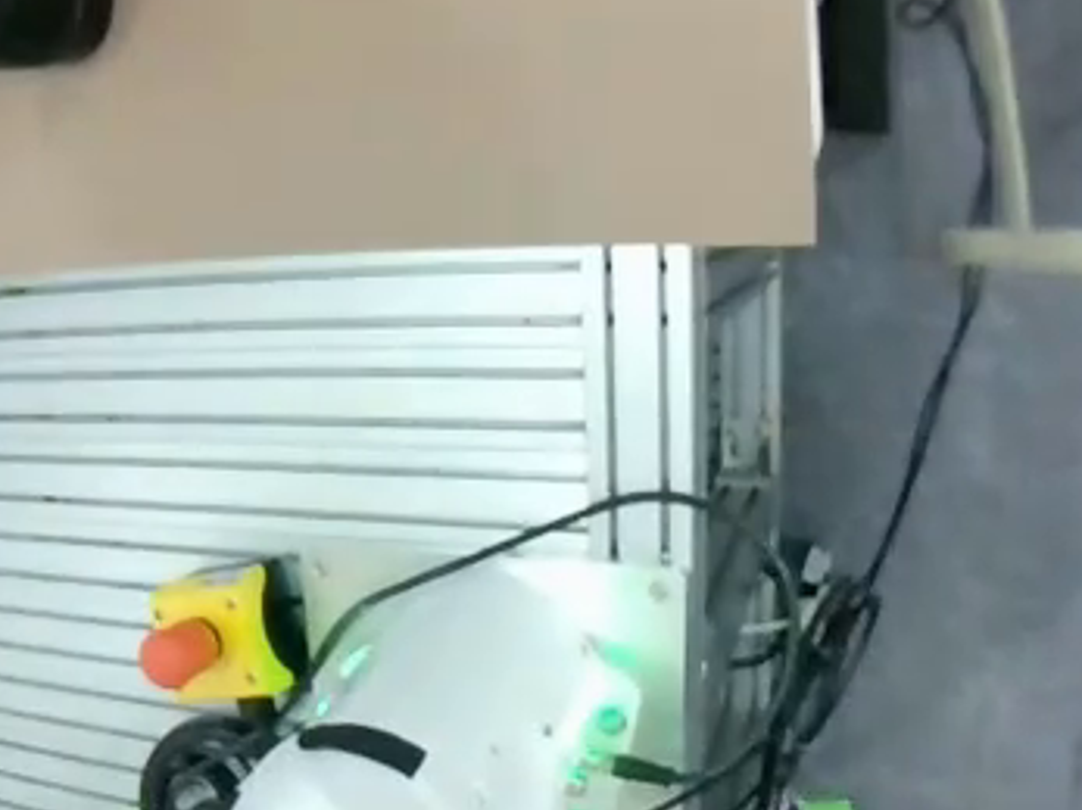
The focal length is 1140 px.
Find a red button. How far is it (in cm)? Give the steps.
Pixel: (182, 649)
Edge pixels: (146, 674), (211, 626)
Apparent size = √((211 - 146)² + (674 - 626)²) = 81 px
Actual size ≈ 4.9 cm
Distance from the camera = focal length × actual size / apparent size = 1140 × 4.9 / 81 = 69.0 cm
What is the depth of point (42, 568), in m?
0.81
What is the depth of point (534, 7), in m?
0.45
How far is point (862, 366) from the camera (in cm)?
127.1
